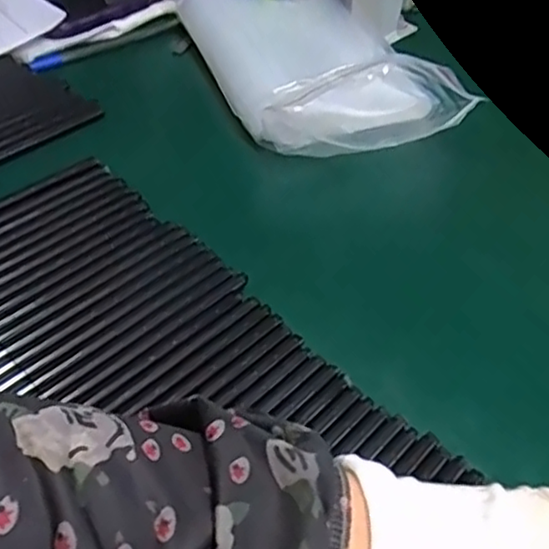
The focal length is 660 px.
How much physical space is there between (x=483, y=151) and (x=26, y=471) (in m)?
0.372

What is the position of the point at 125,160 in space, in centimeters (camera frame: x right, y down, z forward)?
(-9.7, -7.4, 43.2)

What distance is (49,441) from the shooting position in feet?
0.591

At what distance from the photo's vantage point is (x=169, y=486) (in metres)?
0.190

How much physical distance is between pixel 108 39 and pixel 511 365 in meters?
0.392

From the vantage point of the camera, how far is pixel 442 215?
1.502 ft

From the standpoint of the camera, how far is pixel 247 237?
45.3 centimetres

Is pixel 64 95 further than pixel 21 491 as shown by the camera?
Yes

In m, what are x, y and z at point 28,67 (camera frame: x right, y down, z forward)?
(-0.177, -0.150, 0.480)

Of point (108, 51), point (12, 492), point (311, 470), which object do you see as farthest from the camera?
point (108, 51)

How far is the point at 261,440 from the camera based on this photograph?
0.205 meters

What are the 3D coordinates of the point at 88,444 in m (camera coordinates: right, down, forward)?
(-0.052, 0.048, 0.187)

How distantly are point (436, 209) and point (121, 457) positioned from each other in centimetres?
32.5

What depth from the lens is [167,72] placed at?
1.661ft

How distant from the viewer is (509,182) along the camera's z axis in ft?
1.495

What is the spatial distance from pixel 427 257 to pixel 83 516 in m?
0.337

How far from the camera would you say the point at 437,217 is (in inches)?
18.05

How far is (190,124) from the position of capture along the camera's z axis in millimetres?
454

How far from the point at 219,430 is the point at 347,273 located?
0.267m

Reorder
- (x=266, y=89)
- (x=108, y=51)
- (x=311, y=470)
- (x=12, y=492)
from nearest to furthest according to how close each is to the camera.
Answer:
1. (x=12, y=492)
2. (x=311, y=470)
3. (x=266, y=89)
4. (x=108, y=51)

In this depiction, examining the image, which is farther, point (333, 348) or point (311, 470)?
point (333, 348)

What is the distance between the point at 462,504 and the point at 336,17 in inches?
16.52

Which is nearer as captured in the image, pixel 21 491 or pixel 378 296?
pixel 21 491
